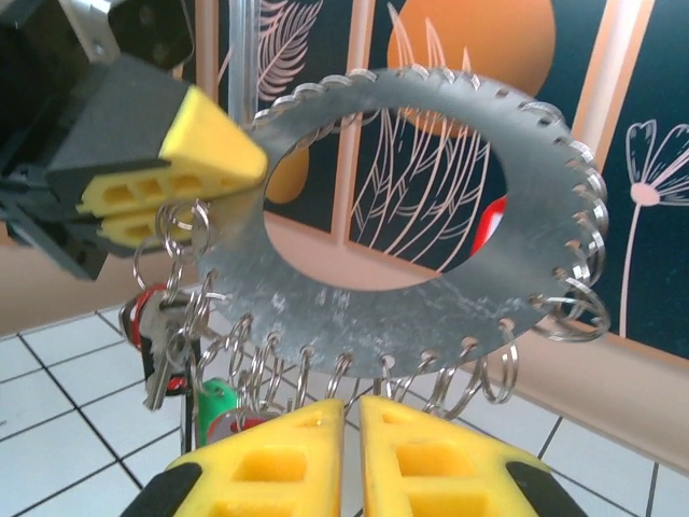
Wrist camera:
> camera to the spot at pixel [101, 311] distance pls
652 mm
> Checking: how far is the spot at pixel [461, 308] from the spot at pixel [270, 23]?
794 mm
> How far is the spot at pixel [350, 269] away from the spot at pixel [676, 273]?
457 mm
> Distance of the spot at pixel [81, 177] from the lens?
135 mm
